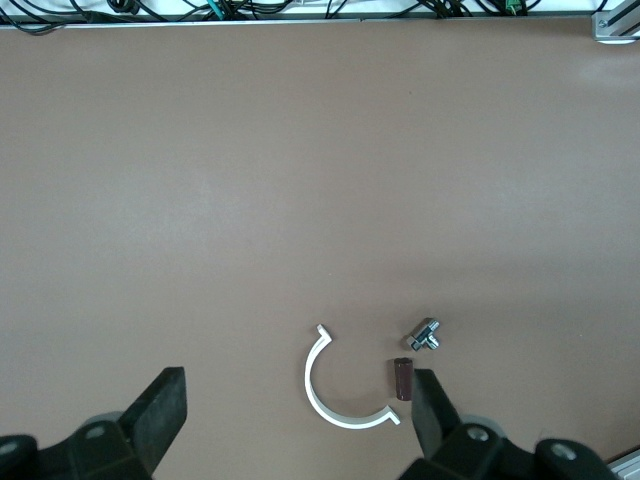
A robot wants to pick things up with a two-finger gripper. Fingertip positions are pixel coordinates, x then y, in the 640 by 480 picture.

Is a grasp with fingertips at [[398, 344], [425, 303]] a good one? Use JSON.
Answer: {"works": false, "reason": "slips"}

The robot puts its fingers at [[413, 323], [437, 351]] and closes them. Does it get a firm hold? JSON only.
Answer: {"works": true}

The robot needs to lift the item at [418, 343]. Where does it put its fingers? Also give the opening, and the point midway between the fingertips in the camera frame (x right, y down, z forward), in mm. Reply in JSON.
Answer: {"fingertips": [[414, 323], [437, 350]], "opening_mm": 60, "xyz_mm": [167, 150, 626]}

